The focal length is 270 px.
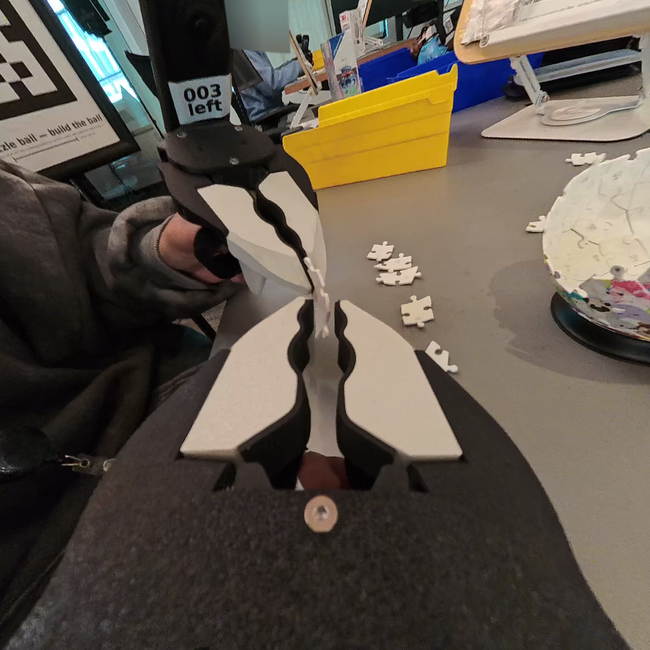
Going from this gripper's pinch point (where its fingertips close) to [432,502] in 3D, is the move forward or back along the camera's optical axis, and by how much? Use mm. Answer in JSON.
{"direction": "back", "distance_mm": 92}

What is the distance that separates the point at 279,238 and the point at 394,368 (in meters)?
0.106

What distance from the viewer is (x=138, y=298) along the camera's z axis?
0.318 metres

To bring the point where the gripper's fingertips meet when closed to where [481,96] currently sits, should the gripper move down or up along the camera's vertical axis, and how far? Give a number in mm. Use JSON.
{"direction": "up", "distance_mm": 524}

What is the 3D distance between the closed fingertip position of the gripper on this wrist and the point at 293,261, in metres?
0.032

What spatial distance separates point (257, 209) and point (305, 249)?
0.041 meters

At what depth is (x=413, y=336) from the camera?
0.234 meters

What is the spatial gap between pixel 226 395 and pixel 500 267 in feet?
0.919

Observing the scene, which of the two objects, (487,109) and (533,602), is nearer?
(533,602)

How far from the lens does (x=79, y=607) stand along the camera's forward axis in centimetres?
3.9

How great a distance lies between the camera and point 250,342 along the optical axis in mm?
96

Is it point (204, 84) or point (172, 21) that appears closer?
point (172, 21)

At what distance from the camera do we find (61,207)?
31.2 centimetres

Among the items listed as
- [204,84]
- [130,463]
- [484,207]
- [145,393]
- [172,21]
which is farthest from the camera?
[484,207]

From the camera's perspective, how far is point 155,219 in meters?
0.272

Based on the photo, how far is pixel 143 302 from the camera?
322mm

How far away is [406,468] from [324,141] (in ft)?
1.762

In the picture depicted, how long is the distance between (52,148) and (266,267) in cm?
58.5

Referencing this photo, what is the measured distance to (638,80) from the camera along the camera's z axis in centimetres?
48.1

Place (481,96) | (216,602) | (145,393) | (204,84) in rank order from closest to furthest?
(216,602)
(204,84)
(145,393)
(481,96)

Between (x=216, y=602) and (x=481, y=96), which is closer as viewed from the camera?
(x=216, y=602)

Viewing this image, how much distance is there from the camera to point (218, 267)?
19.2cm

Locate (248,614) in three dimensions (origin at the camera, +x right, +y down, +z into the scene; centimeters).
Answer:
(-1.1, 4.1, 3.8)

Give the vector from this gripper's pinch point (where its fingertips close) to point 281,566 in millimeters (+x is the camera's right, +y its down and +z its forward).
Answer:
(-6, 48, -100)

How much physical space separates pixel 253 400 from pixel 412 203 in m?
0.408

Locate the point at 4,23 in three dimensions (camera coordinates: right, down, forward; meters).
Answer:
(-0.462, -0.435, 0.393)

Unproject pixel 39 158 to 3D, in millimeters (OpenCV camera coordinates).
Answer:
(-469, -274, 448)
